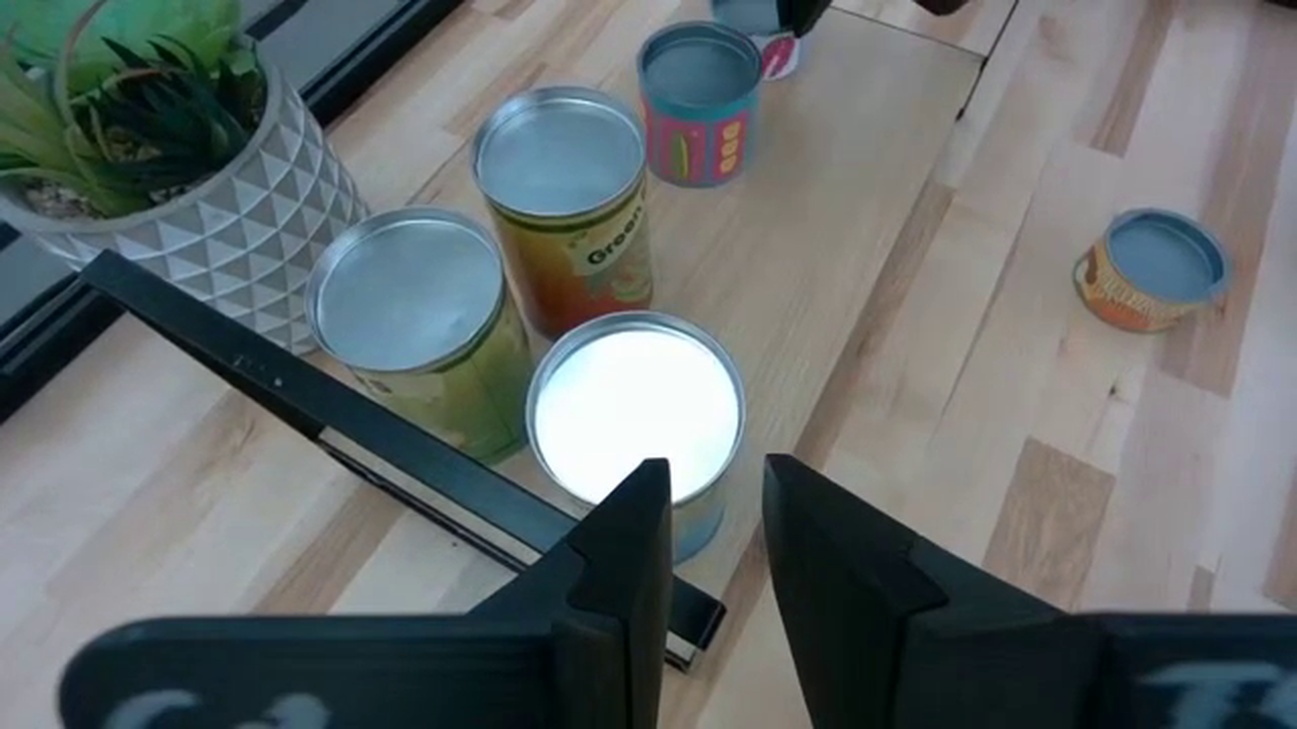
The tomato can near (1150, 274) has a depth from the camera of 0.36 meters.
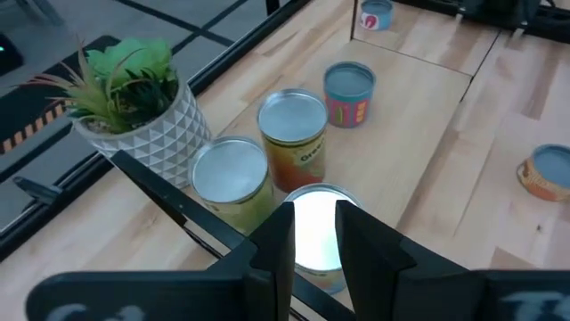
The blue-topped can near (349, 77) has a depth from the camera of 0.37 meters.
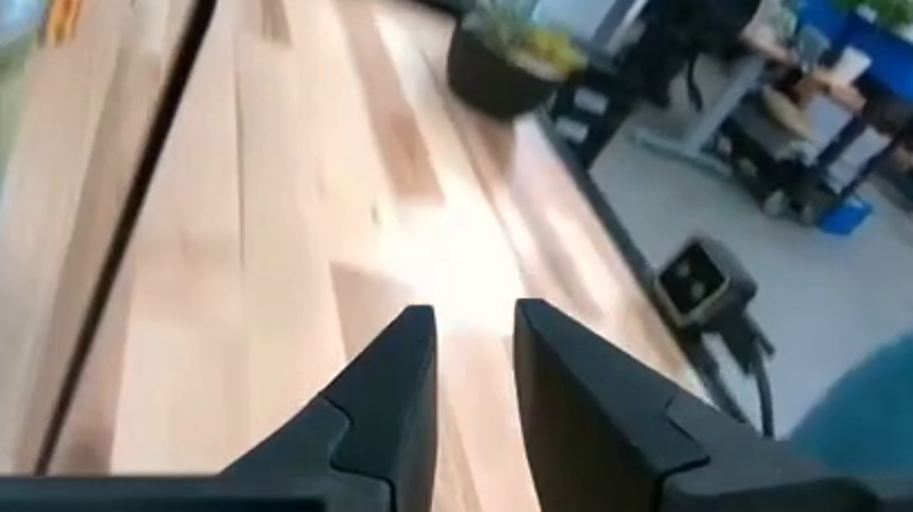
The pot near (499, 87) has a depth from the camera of 0.57 meters.
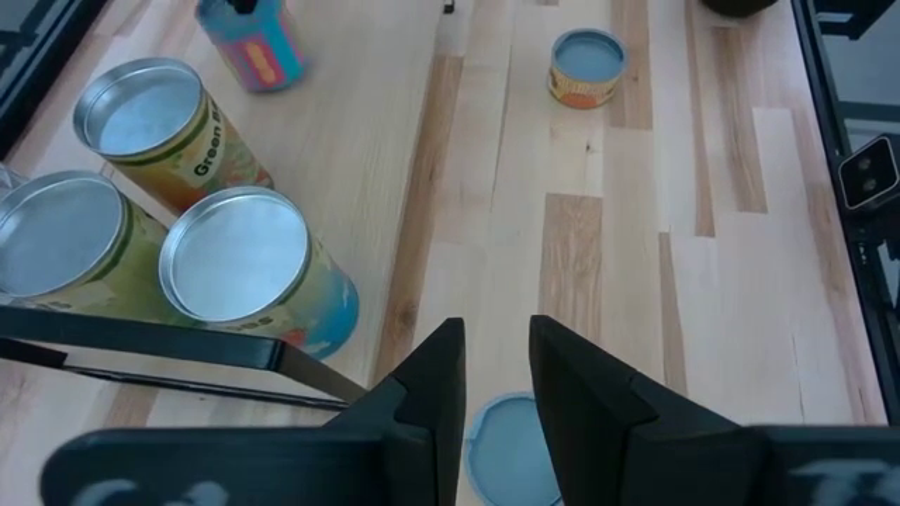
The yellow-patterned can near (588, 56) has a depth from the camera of 0.40 meters.
